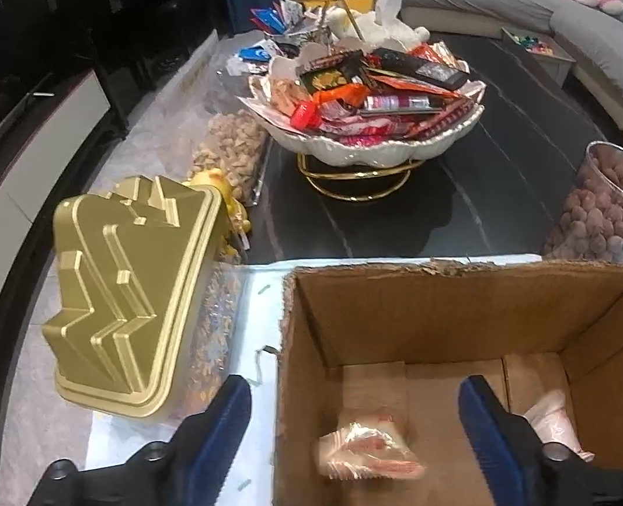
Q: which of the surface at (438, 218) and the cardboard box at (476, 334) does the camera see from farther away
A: The surface at (438, 218) is the more distant one.
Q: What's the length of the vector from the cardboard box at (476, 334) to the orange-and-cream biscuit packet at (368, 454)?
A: Roughly 0.117 metres in a straight line.
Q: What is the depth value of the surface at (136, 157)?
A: The camera is 1.344 metres from the surface at (136, 157).
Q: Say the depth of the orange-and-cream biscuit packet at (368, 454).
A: Close to 0.209 metres.
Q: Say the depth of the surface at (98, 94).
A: I'd estimate 1.232 metres.
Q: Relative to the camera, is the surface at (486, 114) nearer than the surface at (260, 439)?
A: No
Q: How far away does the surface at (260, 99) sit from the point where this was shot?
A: It's roughly 0.402 metres from the lens.
